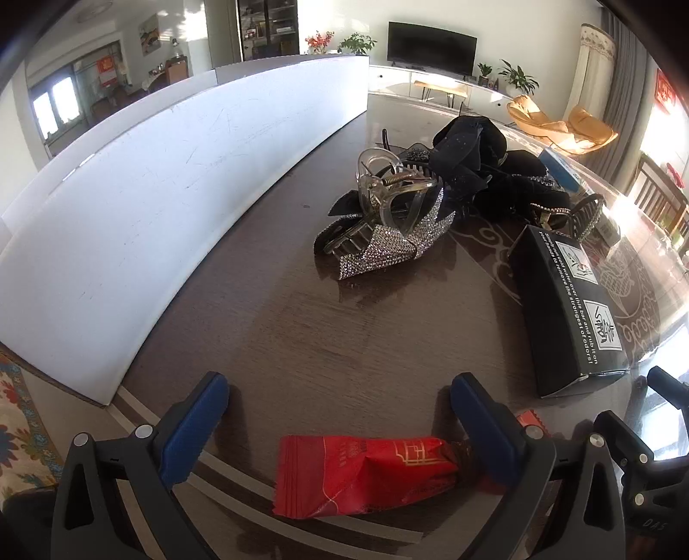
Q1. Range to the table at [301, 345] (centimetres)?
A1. 12.3 centimetres.

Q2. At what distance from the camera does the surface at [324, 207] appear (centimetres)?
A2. 18.3 centimetres.

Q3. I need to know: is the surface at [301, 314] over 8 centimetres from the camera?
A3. Yep.

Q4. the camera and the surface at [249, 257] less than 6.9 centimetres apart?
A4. Nope.

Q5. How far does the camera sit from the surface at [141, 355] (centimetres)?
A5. 11.7 centimetres.

